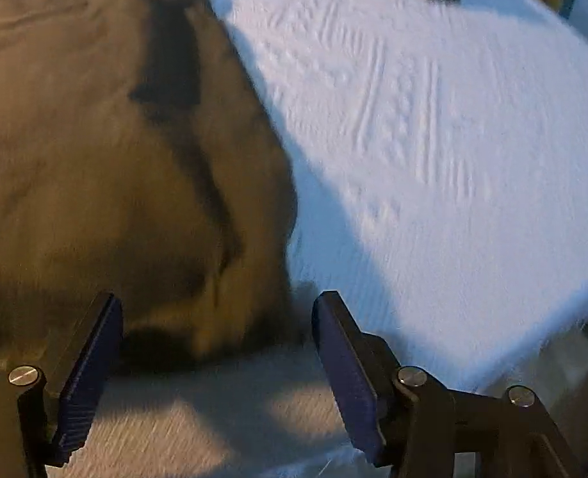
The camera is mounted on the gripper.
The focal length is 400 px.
Input: Tell which is farther away: the spot at <152, 117> or the spot at <222, 63>.
Output: the spot at <222, 63>
Input: Tell which is farther away: the spot at <396, 348> or the spot at <140, 84>.
Output: the spot at <140, 84>
Input: Tell which is farther away: the spot at <93, 4> or the spot at <155, 454>.
Output: the spot at <93, 4>
Input: How far does the spot at <196, 461> lie from the point of view of this shot?
Output: about 108 millimeters
Input: how far away is the spot at <155, 454> from the spot at <222, 63>
Output: about 179 millimeters
